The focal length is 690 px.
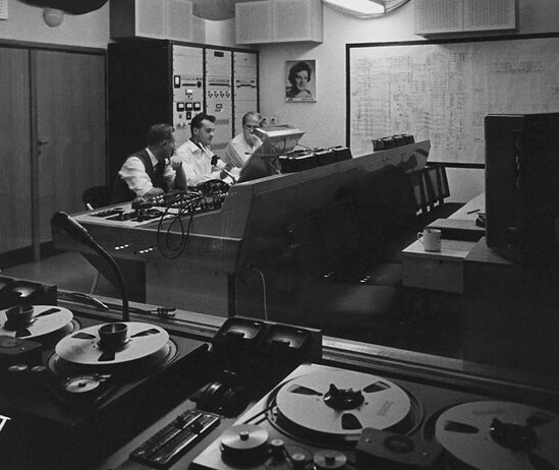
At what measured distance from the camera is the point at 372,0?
5907 mm

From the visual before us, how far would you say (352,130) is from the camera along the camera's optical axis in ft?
23.5

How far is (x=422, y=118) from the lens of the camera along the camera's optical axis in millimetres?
6812

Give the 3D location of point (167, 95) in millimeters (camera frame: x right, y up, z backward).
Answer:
(-1001, 1251, -6118)

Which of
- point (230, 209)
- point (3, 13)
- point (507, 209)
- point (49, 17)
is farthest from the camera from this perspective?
point (49, 17)

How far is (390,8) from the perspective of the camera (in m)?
6.77

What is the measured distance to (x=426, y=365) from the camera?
3.85ft

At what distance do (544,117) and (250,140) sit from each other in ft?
16.2

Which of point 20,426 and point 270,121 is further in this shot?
point 270,121

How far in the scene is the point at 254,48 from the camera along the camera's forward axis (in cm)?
745

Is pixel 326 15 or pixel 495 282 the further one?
pixel 326 15

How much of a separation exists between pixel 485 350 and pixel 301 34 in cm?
554

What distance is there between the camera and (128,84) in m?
6.20

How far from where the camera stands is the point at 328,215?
3733mm

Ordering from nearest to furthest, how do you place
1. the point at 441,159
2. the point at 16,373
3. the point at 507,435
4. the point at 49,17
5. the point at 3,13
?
the point at 507,435 → the point at 16,373 → the point at 3,13 → the point at 49,17 → the point at 441,159

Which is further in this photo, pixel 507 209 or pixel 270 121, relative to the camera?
pixel 270 121

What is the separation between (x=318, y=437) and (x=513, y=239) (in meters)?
1.10

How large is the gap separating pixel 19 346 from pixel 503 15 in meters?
5.93

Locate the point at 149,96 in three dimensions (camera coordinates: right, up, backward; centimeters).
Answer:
(-117, 125, -616)

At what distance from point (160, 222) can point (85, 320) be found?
177 centimetres

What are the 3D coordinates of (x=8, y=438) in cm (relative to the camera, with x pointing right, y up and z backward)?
(-38, -29, -97)

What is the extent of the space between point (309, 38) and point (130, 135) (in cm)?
211

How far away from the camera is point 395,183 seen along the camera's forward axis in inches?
187
